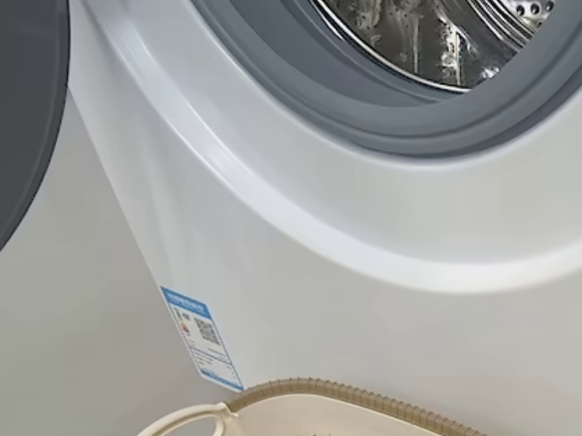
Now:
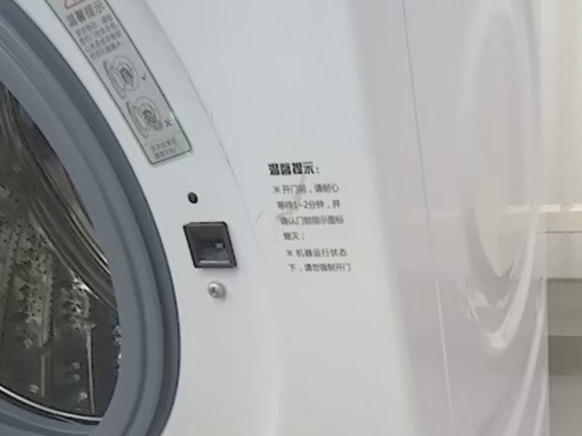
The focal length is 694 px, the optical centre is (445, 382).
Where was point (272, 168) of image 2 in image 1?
out of view
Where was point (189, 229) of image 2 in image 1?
out of view
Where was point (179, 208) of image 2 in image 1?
out of view
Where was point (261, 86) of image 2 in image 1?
out of view
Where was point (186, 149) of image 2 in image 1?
out of view
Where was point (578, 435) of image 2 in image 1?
out of view
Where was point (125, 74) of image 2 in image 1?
out of view
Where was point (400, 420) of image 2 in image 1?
out of view
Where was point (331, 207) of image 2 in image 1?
out of view
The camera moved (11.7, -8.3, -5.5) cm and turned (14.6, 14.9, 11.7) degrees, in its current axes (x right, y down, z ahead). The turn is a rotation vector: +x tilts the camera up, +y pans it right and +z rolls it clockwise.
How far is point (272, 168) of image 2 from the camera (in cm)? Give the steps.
In image 1: out of view, so can't triangulate
Depth by eye: about 26.9 cm
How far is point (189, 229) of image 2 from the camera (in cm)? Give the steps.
In image 1: out of view, so can't triangulate
Depth by eye: about 31.1 cm
